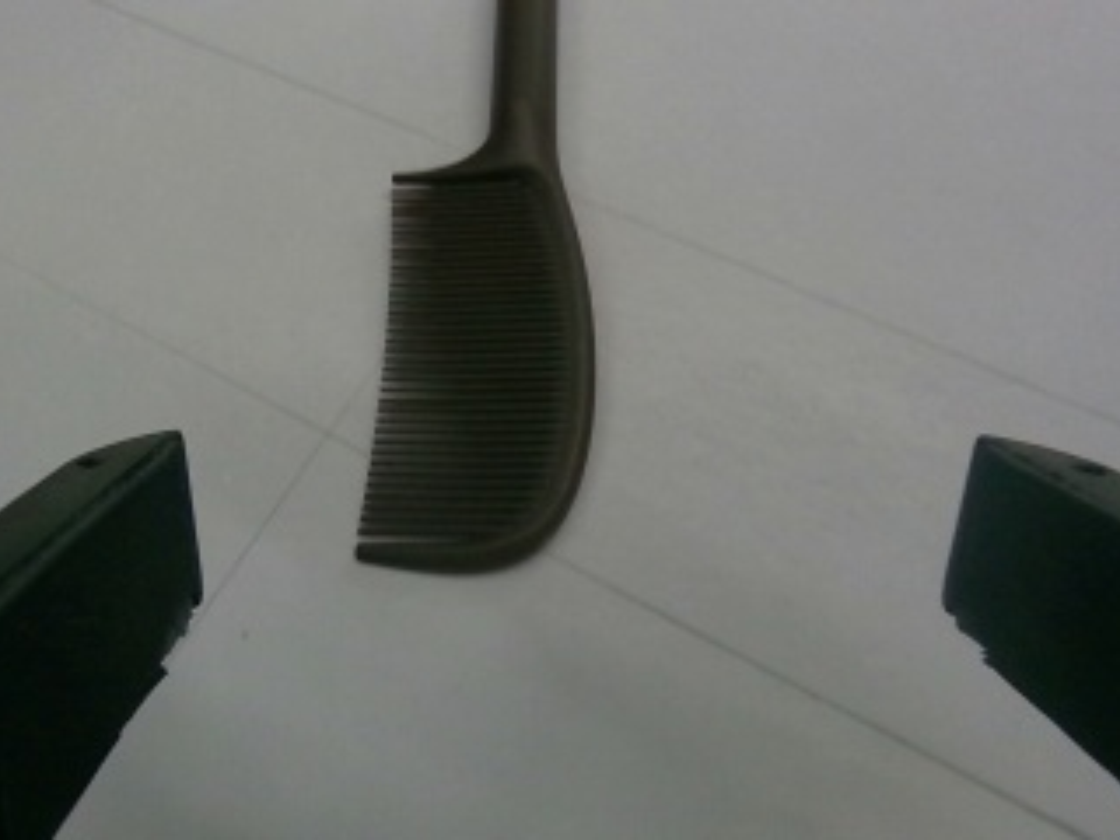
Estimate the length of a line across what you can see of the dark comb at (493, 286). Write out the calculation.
Physical size ≈ 5.2 cm
Edge pixels: (390, 276), (589, 296)
Apparent size = √((589 − 390)² + (296 − 276)²) = 200 px
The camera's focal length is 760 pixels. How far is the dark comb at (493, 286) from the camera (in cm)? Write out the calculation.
Distance from the camera = focal length × physical size / apparent size = 760 × 5.2 / 200 = 19.8 cm
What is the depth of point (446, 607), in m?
0.168
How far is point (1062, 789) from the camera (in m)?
0.149
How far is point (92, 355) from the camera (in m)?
0.196
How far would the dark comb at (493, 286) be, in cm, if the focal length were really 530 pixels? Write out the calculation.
Distance from the camera = focal length × physical size / apparent size = 530 × 5.2 / 200 = 13.8 cm
